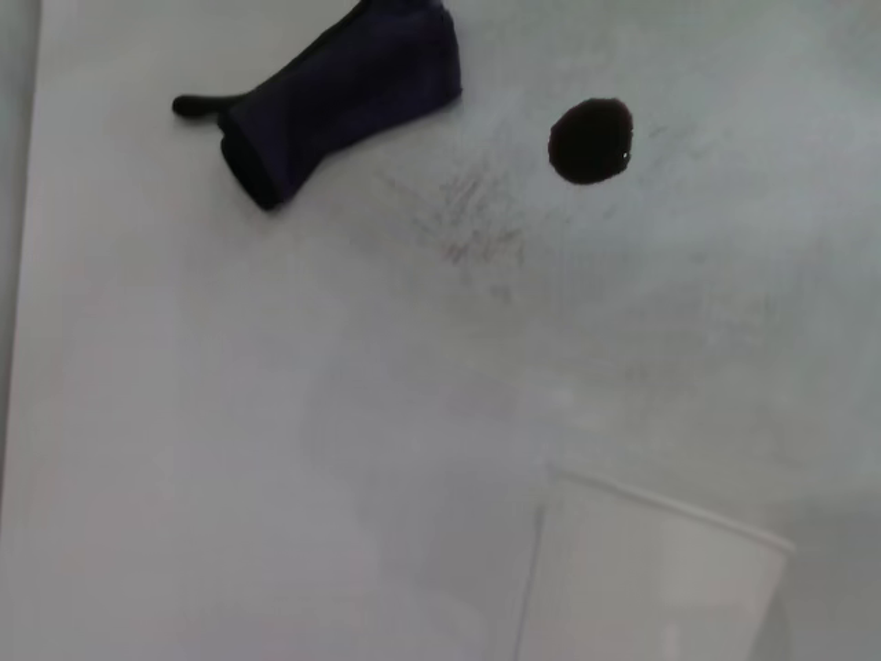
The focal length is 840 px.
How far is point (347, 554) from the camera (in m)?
0.31
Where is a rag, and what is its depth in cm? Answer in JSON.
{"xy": [346, 90], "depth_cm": 38.3}
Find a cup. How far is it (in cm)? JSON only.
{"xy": [647, 580], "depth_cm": 26.9}
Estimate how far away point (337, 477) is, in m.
0.33
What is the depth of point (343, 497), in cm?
32.4
